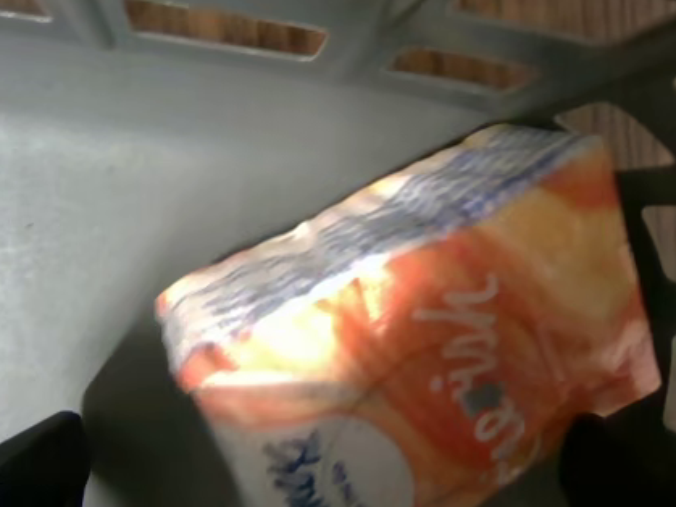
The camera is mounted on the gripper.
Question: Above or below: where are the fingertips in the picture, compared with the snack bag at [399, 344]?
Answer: Below.

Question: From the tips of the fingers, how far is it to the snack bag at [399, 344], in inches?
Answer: 1.2 inches.

